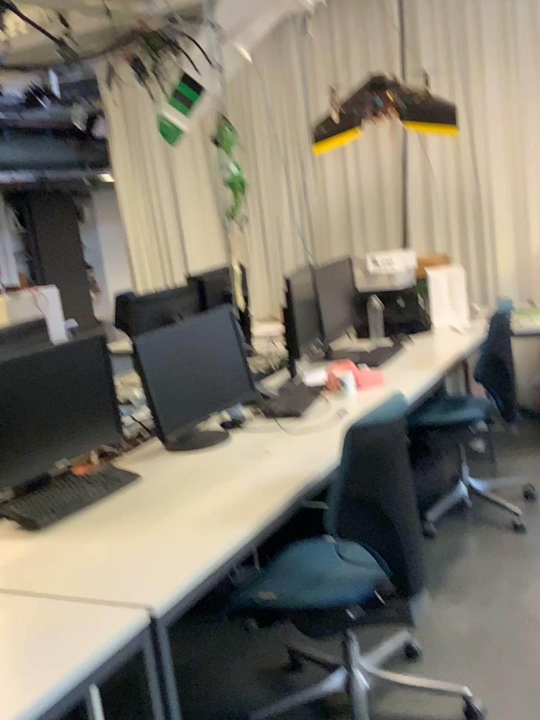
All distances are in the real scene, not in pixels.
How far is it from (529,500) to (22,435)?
8.38 feet

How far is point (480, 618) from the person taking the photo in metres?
3.06

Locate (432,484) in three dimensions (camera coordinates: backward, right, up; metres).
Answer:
(-3.56, 0.67, -0.52)

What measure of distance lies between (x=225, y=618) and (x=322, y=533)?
1.33 feet

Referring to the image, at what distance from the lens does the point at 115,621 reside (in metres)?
1.77

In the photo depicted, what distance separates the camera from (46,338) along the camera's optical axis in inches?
110

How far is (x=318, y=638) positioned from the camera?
2.72 meters

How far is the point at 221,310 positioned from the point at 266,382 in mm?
449

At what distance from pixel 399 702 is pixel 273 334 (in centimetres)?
175

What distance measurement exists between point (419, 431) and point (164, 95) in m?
1.54

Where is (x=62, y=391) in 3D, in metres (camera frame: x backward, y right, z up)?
(-2.59, -0.62, -0.09)

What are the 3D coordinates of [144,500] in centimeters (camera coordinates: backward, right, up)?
(-256, -37, -42)

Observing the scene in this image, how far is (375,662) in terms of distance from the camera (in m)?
2.72

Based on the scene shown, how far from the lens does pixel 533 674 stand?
8.77 feet

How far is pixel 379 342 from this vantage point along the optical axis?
4442 millimetres

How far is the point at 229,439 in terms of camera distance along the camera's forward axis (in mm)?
3099

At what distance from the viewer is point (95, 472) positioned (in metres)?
2.87
